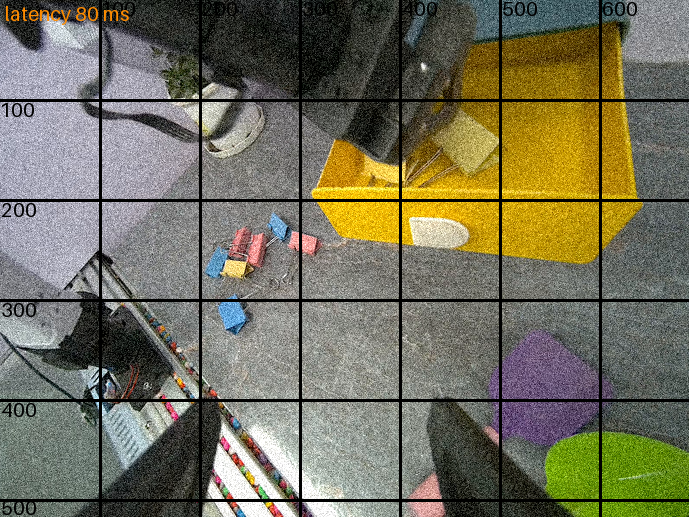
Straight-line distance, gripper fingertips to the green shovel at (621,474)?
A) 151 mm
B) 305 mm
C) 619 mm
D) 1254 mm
B

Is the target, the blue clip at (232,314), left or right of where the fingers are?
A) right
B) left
B

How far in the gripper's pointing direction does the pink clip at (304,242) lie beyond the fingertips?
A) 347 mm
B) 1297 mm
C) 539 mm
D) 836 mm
A

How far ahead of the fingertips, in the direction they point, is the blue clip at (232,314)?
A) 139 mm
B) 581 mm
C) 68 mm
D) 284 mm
D

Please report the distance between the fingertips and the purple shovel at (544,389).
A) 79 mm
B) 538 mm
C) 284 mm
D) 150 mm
C

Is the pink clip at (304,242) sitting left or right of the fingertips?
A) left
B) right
A

